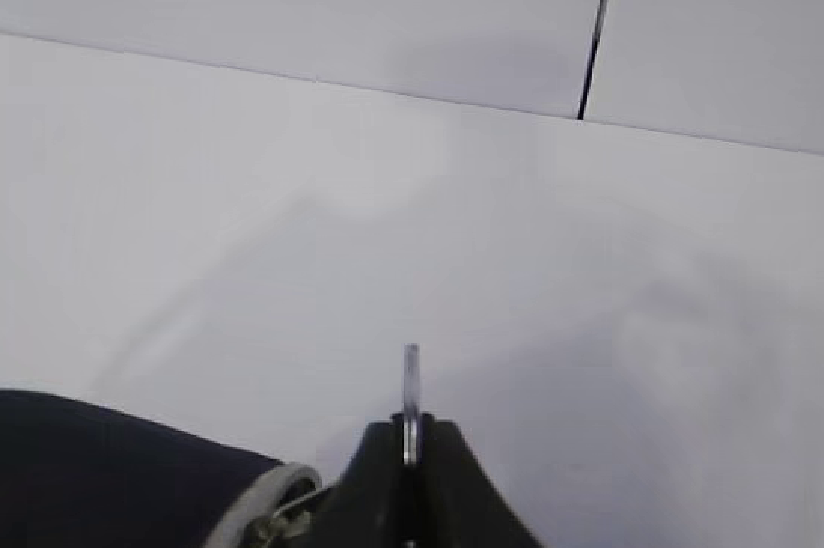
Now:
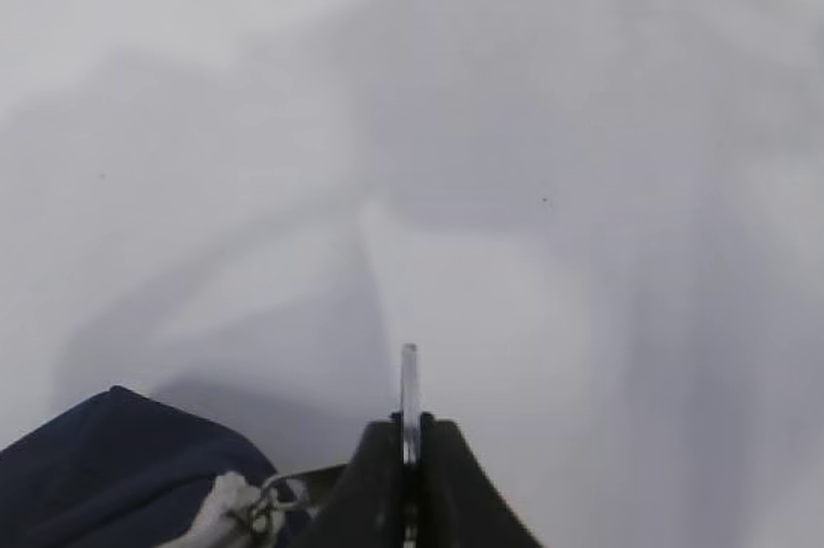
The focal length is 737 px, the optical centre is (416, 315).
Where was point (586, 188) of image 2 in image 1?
[607, 459]
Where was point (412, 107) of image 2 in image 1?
[491, 384]
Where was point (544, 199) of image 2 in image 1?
[578, 461]
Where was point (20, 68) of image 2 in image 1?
[222, 313]
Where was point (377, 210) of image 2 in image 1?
hidden
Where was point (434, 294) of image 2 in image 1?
hidden
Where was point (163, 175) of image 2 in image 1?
[310, 400]
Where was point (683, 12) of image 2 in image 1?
[677, 355]
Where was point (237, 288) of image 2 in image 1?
hidden
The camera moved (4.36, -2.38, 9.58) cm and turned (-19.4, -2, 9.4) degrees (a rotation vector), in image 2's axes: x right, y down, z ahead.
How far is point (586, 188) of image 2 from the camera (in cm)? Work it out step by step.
Match in image 1: (607, 459)
Lens distortion: small
Without the rotation = (607, 459) rotated by (19.4, 2, -9.4) degrees = (635, 172)
Parallax in x = 635 − 586 = 49 px
Pixels from centre = 635 − 416 = 219 px
Depth = (focal length × move right − pixels from centre × move ahead) ÷ parallax = (737 × 4.36 − 219 × 9.58) ÷ 49 = (3213.32 − 2098.02) ÷ 49 = 1115.3 ÷ 49 = 22.8 cm
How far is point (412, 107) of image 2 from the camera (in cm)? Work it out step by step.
Match in image 1: (491, 384)
Lens distortion: small
Without the rotation = (491, 384) rotated by (19.4, 2, -9.4) degrees = (509, 115)
Parallax in x = 509 − 412 = 97 px
Pixels from centre = 509 − 416 = 93 px
Depth = (focal length × move right − pixels from centre × move ahead) ÷ parallax = (737 × 4.36 − 93 × 9.58) ÷ 97 = (3213.32 − 890.94) ÷ 97 = 2322.38 ÷ 97 = 23.9 cm
